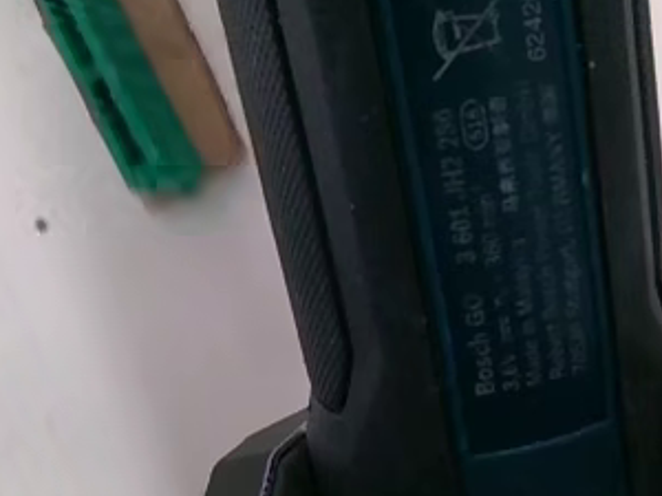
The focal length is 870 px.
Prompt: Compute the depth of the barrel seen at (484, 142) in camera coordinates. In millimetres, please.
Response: The depth is 64 mm.

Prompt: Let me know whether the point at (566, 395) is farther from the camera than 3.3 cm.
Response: Yep

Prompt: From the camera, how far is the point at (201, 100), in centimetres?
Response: Somewhere near 16.9 cm.

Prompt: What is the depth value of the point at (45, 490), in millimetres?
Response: Approximately 198 mm.

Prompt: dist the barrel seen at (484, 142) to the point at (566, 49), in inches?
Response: It comes to 0.4 in.

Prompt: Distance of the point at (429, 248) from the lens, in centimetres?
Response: The point at (429, 248) sits about 6.6 cm away.

